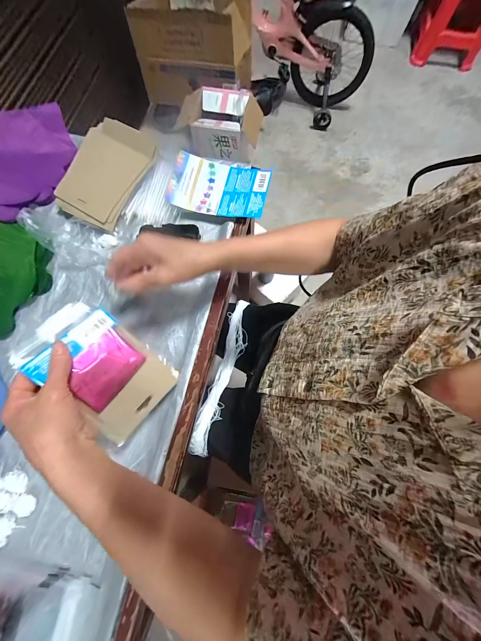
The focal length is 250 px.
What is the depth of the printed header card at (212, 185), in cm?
46.9
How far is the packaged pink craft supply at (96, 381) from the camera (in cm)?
33.4
